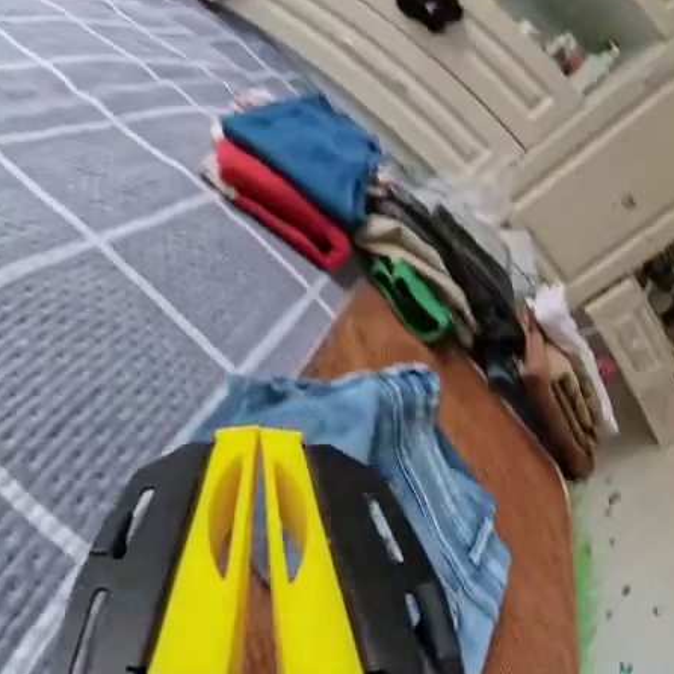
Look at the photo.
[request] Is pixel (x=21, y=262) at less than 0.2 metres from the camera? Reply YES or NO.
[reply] NO
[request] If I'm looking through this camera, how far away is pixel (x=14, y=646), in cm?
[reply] Maybe 13.3 centimetres.
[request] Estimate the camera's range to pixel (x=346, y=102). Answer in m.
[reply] Somewhere near 1.459 metres.
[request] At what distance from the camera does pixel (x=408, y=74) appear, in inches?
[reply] Roughly 53.9 inches.
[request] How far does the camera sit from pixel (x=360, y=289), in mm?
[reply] Its depth is about 684 millimetres.
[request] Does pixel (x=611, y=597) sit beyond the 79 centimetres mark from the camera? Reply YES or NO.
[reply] YES
